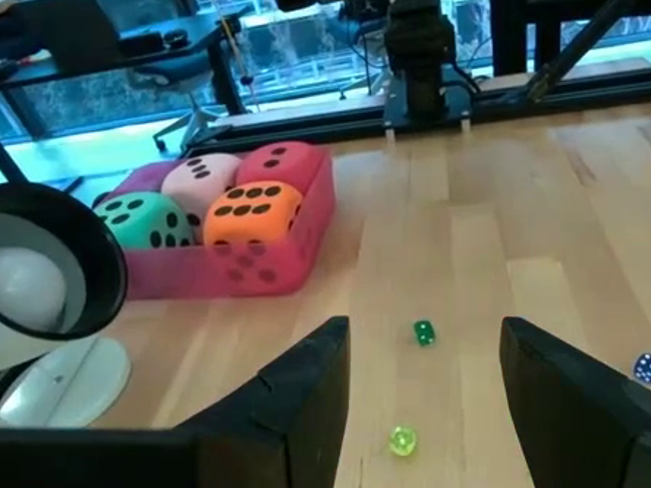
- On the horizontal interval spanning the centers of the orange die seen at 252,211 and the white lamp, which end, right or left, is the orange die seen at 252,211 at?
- Right.
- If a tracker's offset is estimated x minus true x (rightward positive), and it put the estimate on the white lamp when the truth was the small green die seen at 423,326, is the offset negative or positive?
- Negative.
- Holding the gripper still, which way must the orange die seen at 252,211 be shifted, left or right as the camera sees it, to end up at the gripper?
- Right.
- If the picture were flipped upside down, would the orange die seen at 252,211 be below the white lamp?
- Yes.
